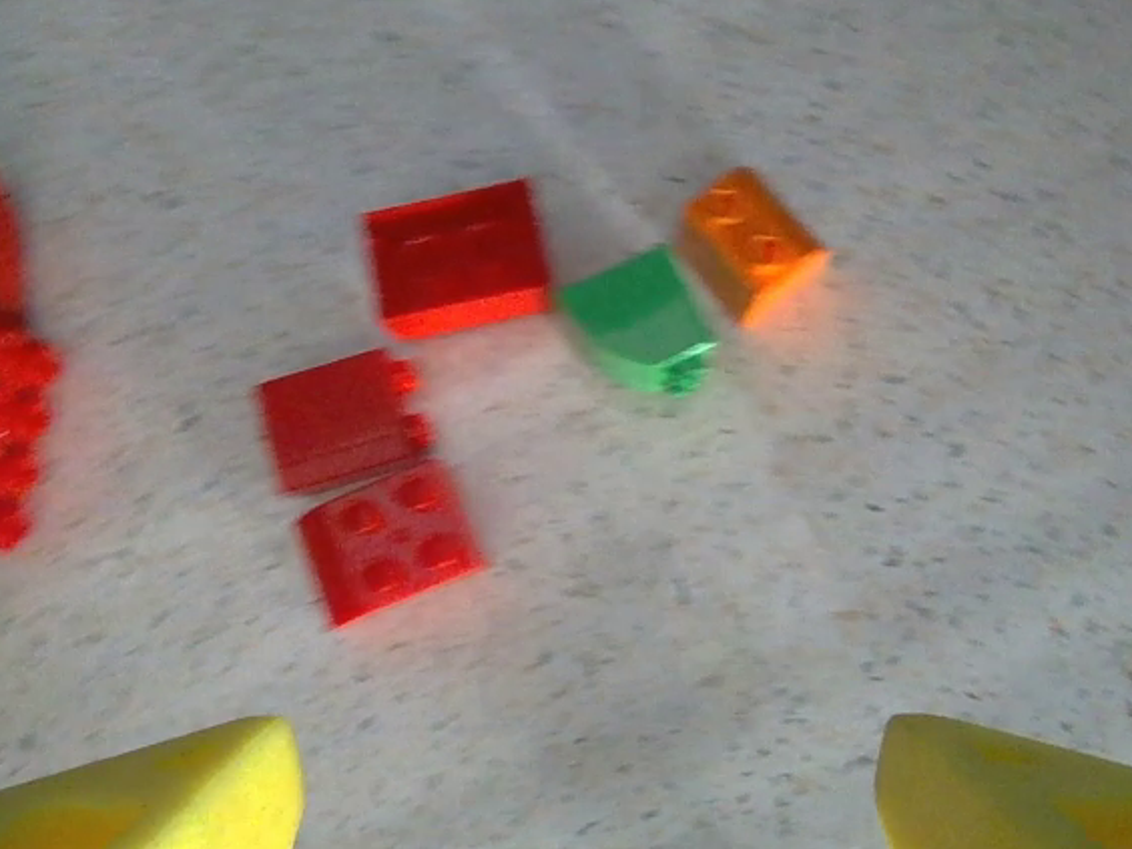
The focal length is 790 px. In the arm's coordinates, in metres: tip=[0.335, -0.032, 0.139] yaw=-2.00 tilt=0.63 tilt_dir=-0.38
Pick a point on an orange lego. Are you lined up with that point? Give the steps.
Orange lego: pixel (753, 253)
Spot straight below the gripper: (603, 667)
Offset right in the picture: about 0.041 m
Offset up in the picture: about 0.103 m
Picture right, in the arm's axes = (cos(yaw), sin(yaw)) = (cos(-2.00), sin(-2.00)) = (-0.416, -0.909)
Picture up, in the arm's axes = (-sin(yaw), cos(yaw)) = (0.909, -0.416)
Move = offset right * picture right + offset up * picture up = 0.041 * (-0.416, -0.909) + 0.103 * (0.909, -0.416) = (0.077, -0.080) m
Goal = tip + move = (0.335, -0.032) + (0.077, -0.080) = (0.412, -0.112) m
Distance to move = sqrt(0.077^2 + (-0.080)^2) = 0.111 m
Lined up (within 0.02 m)? 0.111 >= 0.02, so no
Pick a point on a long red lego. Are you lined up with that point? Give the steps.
Long red lego: pixel (342, 426)
Spot straight below the gripper: (603, 667)
Offset right in the picture: about -0.068 m
Offset up in the picture: about 0.065 m
Picture right, in the arm's axes = (cos(yaw), sin(yaw)) = (cos(-2.00), sin(-2.00)) = (-0.416, -0.909)
Picture up, in the arm's axes = (-sin(yaw), cos(yaw)) = (0.909, -0.416)
Move = offset right * picture right + offset up * picture up = -0.068 * (-0.416, -0.909) + 0.065 * (0.909, -0.416) = (0.087, 0.035) m
Goal = tip + move = (0.335, -0.032) + (0.087, 0.035) = (0.422, 0.003) m
Distance to move = sqrt(0.087^2 + 0.035^2) = 0.094 m
Lined up (within 0.02 m)? 0.094 >= 0.02, so no
